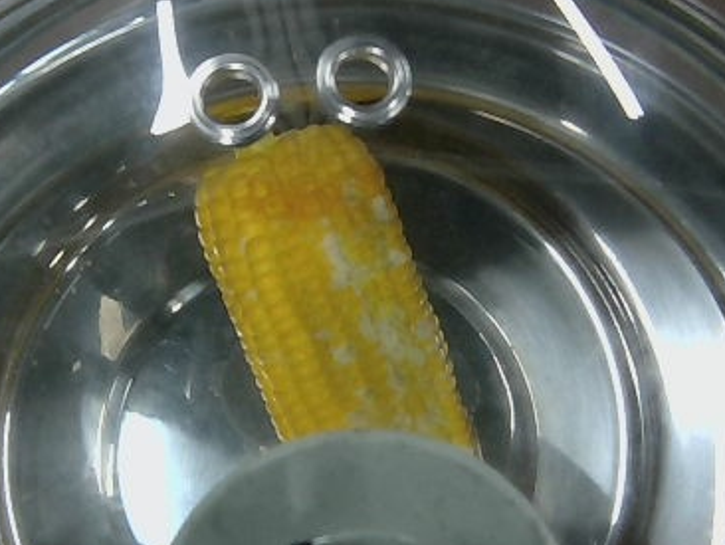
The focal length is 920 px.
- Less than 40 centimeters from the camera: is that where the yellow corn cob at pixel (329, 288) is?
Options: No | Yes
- Yes
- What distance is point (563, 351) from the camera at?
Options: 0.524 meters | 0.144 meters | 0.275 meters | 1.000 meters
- 0.275 meters
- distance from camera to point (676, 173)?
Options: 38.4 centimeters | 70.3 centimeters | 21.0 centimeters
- 21.0 centimeters
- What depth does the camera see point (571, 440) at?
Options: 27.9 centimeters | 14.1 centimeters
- 27.9 centimeters
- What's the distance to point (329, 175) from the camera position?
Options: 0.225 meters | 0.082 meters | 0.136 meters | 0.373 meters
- 0.225 meters
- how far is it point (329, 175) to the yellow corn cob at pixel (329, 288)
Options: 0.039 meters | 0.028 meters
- 0.028 meters
